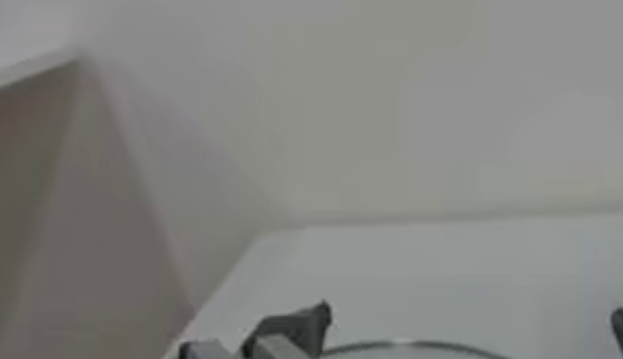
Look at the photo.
Input: Report the depth value at the surface at x=200, y=189. Answer in mm.
Output: 793 mm
Input: Of the surface at x=65, y=351 and the surface at x=325, y=187, is the latter farther from the camera?
Output: No
Input: What's the distance to the surface at x=239, y=336 from the camera position? Answer in mm.
Output: 580 mm
Input: From where the camera is, is the surface at x=314, y=165 the more distant one compared to the surface at x=481, y=280?
Output: Yes
Input: How far into the scene is the surface at x=351, y=3, counting from the camera? Answer in mm.
Output: 669 mm
Input: In the actual world, the surface at x=481, y=280 is how far from the surface at x=314, y=165? Answer in mm.
Output: 229 mm
